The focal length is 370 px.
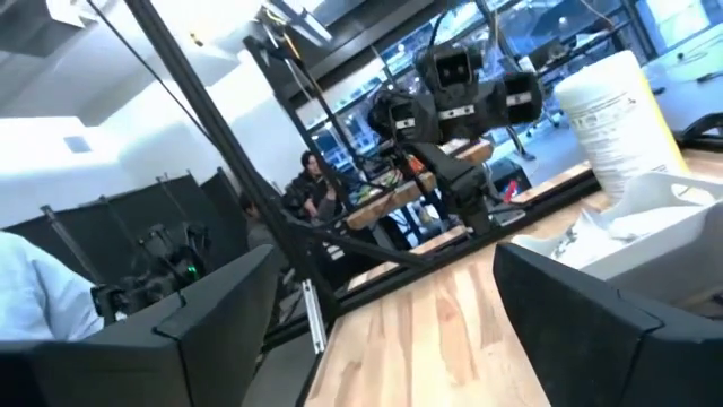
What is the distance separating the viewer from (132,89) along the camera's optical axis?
3.524 metres

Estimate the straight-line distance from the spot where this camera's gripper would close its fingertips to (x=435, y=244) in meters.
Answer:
0.794

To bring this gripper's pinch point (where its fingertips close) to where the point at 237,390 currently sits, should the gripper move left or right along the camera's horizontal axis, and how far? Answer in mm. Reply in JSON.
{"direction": "left", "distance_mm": 36}

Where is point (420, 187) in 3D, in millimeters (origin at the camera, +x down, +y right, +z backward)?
(-67, 284, -1722)

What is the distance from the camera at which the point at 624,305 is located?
70 millimetres

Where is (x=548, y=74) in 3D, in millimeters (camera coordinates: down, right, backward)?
(-1376, 2040, -3964)

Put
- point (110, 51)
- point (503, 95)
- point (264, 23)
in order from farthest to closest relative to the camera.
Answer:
point (264, 23) > point (110, 51) > point (503, 95)

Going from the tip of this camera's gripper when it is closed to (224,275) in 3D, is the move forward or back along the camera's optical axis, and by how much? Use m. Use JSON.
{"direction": "back", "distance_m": 0.025}

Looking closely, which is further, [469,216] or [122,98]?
[122,98]

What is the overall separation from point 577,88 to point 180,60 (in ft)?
2.394

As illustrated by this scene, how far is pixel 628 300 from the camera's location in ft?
0.239

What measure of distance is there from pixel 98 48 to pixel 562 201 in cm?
345.2

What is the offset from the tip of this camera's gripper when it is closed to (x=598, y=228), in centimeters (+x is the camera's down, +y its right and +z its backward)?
(1.2, 25.3, -29.6)

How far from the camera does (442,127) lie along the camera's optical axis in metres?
0.485

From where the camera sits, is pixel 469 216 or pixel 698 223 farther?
pixel 469 216

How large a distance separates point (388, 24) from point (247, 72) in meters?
1.608

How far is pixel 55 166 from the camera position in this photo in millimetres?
2962

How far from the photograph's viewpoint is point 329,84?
4.253 meters

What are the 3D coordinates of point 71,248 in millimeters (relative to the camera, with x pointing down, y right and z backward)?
(243, -1502, -1908)

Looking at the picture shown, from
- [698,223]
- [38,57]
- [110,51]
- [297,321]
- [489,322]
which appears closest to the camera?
[698,223]

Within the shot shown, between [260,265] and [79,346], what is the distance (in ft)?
0.176

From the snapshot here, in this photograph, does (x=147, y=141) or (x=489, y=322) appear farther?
(x=147, y=141)

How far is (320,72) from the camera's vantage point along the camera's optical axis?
4241 millimetres

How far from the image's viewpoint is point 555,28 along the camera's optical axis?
3937mm

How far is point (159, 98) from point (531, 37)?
3915 mm

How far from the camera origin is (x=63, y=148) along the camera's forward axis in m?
3.121

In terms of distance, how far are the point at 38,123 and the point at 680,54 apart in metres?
6.136
